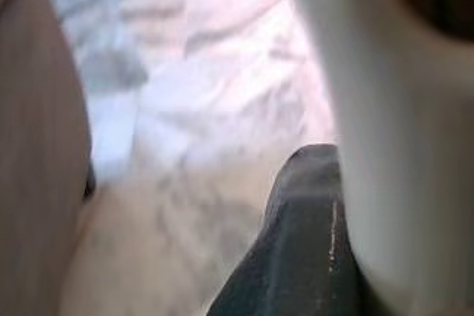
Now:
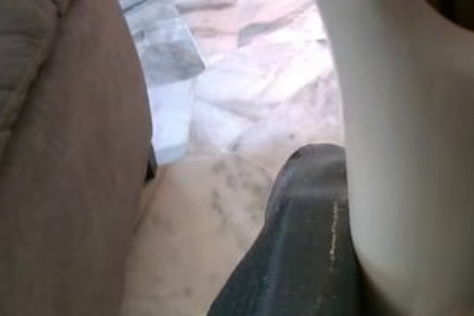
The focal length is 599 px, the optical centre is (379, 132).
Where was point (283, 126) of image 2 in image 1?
[232, 140]
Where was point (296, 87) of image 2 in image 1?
[246, 99]
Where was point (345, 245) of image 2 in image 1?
on the gripper
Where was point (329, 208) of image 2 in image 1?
on the gripper
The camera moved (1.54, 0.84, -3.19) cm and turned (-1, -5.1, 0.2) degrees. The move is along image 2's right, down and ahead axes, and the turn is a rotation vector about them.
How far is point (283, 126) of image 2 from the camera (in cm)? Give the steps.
Same point in image 1: (232, 140)
Lens distortion: small
With the camera's turn undone = (232, 140) rotated by (1, 5.1, -0.2) degrees = (287, 130)
Shift in x = 287 - 283 = 4 px, too small to triangulate
Estimated depth ≈ 141.8 cm
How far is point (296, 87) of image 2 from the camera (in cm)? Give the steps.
Same point in image 1: (246, 99)
Lens distortion: small
With the camera's turn undone = (246, 99) rotated by (1, 5.1, -0.2) degrees = (301, 89)
Shift in x = 301 - 296 = 5 px, too small to triangulate
Estimated depth ≈ 153.5 cm
